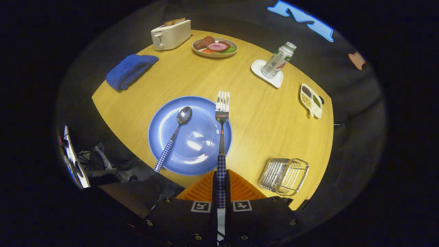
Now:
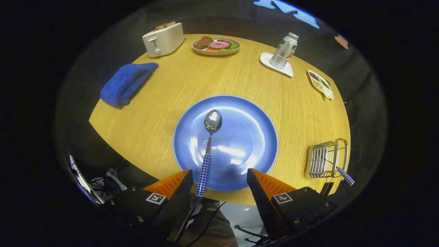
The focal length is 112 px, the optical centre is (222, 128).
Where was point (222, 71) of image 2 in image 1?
[209, 73]
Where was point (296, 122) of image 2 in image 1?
[263, 131]
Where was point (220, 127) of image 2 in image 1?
[188, 122]
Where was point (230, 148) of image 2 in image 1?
[191, 141]
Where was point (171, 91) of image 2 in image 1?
[161, 85]
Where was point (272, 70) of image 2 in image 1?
[259, 78]
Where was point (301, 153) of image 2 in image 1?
[259, 162]
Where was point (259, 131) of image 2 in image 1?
[219, 132]
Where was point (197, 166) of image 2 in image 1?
[161, 148]
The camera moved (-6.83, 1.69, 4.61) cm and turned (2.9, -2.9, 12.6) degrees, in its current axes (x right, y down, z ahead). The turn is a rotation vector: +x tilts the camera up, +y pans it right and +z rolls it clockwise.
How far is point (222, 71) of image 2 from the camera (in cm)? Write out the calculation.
Match in image 1: (209, 73)
Lens distortion: too large to triangulate
Estimated depth ≈ 30.3 cm
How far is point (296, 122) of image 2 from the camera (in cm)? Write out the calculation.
Match in image 1: (263, 131)
Lens distortion: too large to triangulate
Estimated depth ≈ 26.0 cm
